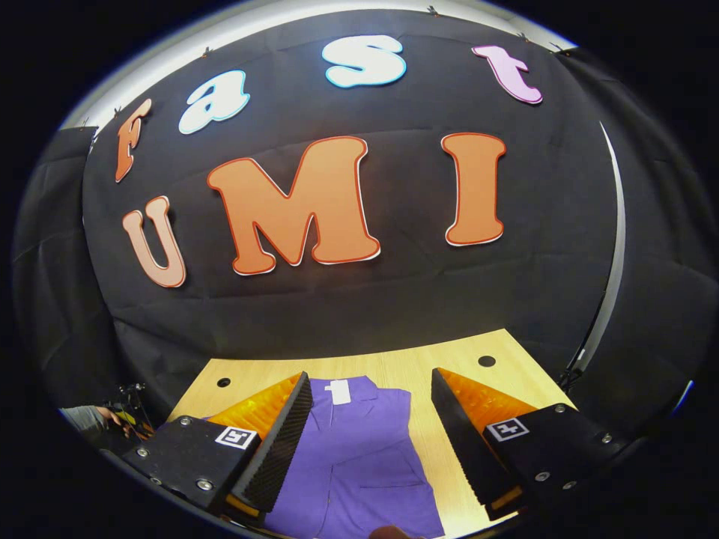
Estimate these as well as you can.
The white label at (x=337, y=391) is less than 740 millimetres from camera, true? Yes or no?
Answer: yes
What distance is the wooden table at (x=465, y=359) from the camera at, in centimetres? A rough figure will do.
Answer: 62
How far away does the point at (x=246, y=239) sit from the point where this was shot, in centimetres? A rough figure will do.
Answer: 50
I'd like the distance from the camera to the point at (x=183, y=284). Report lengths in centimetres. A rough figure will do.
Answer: 56
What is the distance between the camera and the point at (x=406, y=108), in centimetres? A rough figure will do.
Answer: 37
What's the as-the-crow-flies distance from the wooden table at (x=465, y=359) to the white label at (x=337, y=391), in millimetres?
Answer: 384
